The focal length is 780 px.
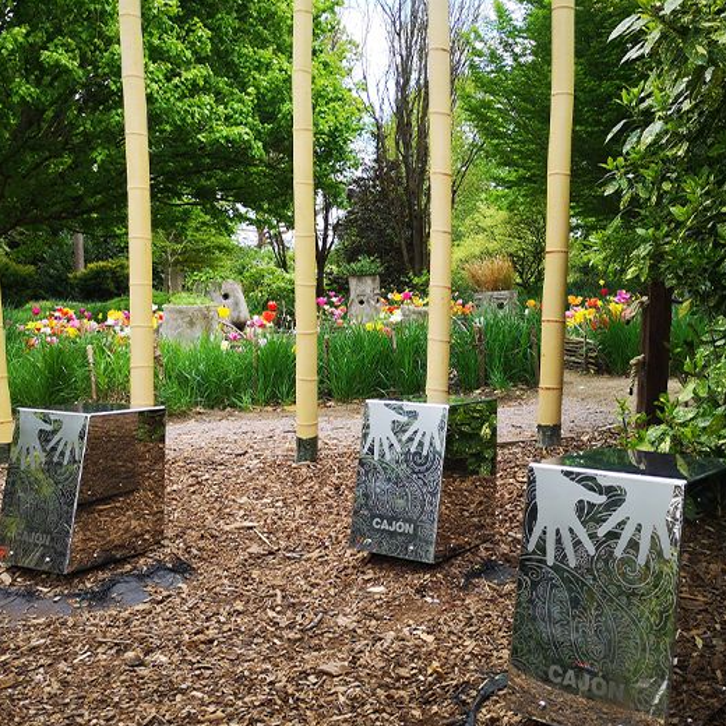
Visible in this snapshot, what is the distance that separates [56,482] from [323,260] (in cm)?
1424

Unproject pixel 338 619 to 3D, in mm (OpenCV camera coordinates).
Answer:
(-64, 675, 2059)

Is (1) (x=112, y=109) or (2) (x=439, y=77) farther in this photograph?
(1) (x=112, y=109)

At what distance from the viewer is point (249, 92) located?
9045 millimetres

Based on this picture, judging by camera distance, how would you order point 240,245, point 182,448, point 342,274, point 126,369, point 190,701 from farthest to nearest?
point 240,245 > point 342,274 > point 126,369 > point 182,448 > point 190,701

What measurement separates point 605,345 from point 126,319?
3954 millimetres

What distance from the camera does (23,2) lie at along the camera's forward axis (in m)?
7.75

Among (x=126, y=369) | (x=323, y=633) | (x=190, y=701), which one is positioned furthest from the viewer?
(x=126, y=369)

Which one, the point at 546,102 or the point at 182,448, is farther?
the point at 546,102

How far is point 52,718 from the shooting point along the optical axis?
1615mm

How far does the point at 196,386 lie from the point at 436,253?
2814mm

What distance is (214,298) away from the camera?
435 inches

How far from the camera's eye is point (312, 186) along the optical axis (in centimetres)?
322

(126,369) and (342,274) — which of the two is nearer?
(126,369)

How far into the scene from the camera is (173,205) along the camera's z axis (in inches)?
417

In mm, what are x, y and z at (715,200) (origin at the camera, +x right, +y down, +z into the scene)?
(988, -456, 2187)

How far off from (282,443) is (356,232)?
1335 centimetres

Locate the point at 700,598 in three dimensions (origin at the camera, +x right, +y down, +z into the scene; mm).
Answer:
(611, 426, 1408)

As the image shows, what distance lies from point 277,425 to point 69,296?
13348 millimetres

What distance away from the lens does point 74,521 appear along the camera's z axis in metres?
2.30

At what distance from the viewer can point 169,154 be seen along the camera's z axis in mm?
9333

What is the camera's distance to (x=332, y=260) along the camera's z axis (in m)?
18.5

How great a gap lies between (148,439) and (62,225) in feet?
30.3
